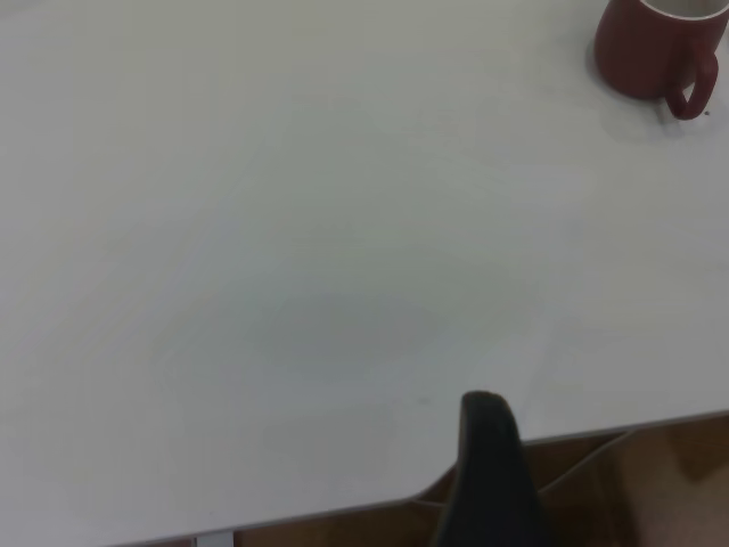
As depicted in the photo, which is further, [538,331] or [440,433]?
[538,331]

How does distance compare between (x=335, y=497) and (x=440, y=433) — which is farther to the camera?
(x=335, y=497)

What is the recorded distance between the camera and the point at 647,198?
55.6 centimetres

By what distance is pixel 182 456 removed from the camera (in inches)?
18.53

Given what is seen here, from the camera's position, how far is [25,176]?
56.5 centimetres

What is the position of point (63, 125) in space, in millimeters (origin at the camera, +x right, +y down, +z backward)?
(-257, -130, -586)

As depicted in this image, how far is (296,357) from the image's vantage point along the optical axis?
19.69 inches

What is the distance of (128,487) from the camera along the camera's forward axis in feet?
1.517

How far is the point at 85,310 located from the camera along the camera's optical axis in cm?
51.6

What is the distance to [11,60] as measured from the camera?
0.616m

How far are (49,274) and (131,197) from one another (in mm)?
85

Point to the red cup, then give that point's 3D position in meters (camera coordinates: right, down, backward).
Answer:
(648, 51), at (0.214, -0.179, -0.546)

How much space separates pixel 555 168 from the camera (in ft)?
1.865

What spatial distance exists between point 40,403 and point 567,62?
0.503 m

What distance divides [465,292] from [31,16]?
18.45 inches

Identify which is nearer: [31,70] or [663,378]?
[663,378]

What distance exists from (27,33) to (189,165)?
21.4 cm

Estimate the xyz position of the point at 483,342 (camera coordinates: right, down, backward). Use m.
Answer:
(0.080, 0.044, -0.505)
